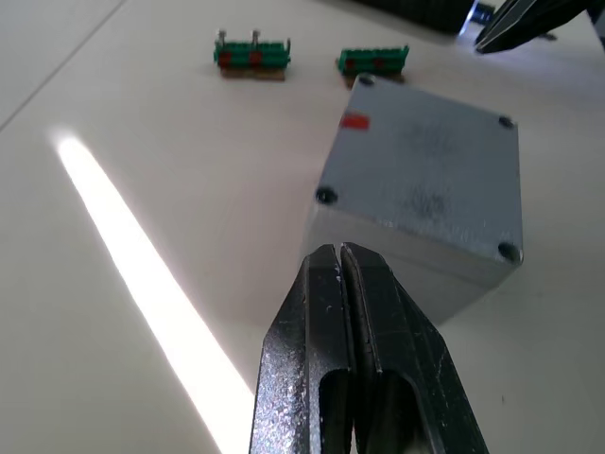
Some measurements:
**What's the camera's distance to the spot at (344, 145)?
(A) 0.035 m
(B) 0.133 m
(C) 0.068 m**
(B)

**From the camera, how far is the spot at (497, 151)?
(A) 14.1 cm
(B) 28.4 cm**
(A)

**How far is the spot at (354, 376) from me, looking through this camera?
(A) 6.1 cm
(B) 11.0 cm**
(A)

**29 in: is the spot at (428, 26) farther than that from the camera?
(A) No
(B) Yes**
(A)

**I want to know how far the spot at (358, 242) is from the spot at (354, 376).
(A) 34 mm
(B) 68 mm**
(B)

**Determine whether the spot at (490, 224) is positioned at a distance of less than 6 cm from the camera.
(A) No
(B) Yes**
(A)

